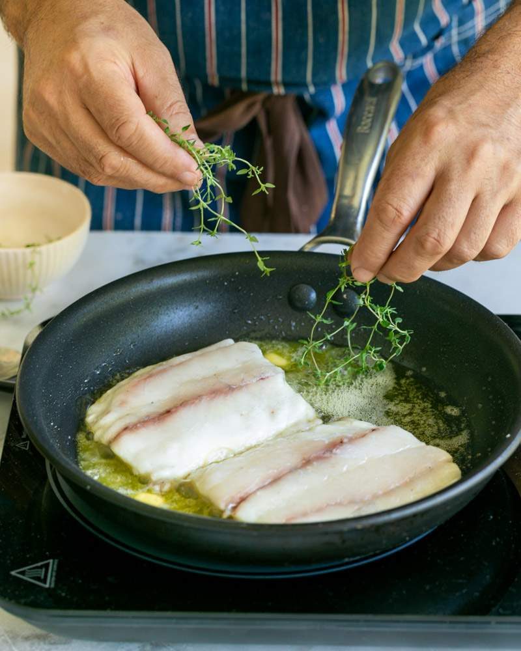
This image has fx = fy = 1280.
the metal pan handle at (361, 153) grasp width	26 mm
the black pan base at (131, 550) → the white fish fillet at (198, 410) length	104 mm
